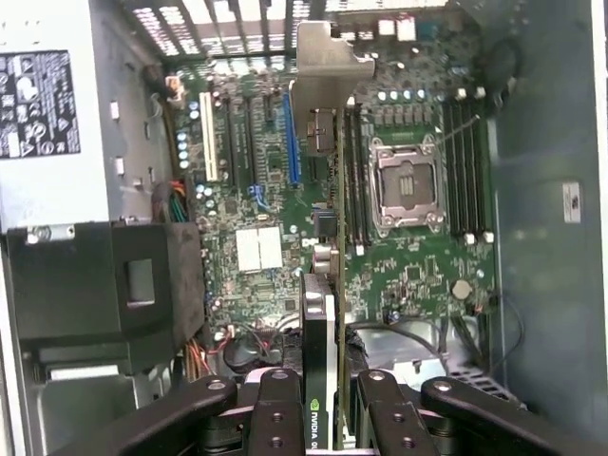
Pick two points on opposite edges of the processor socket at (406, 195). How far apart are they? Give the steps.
Real span: about 8.3 cm
Edges: (403, 145), (408, 225)
Apparent span = sqrt((408 - 403)^2 + (225 - 145)^2) = 80 px
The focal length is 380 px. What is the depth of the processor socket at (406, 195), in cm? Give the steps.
Distance = focal length * real span / apparent span = 380 * 8.3 / 80 = 39.4 cm
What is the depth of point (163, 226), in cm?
27.0
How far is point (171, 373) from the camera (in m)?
0.32
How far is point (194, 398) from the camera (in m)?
0.09
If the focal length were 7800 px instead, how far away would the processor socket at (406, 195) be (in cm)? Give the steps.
Distance = focal length * real span / apparent span = 7800 * 8.3 / 80 = 809.3 cm
